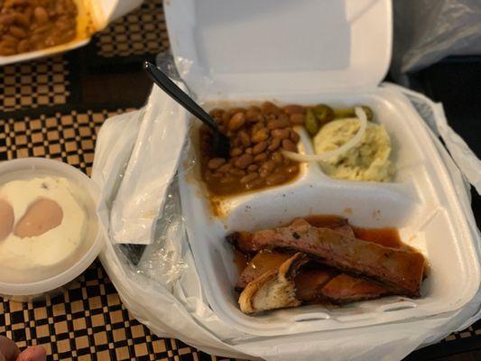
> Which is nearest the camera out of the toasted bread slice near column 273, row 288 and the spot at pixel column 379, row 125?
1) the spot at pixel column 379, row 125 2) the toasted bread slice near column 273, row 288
2
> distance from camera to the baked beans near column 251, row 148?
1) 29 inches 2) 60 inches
1
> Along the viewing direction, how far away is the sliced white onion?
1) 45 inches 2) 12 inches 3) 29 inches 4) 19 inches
3
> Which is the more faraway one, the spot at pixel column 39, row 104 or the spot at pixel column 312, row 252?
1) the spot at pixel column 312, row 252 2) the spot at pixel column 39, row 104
2
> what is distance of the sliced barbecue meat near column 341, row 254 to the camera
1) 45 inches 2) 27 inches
2
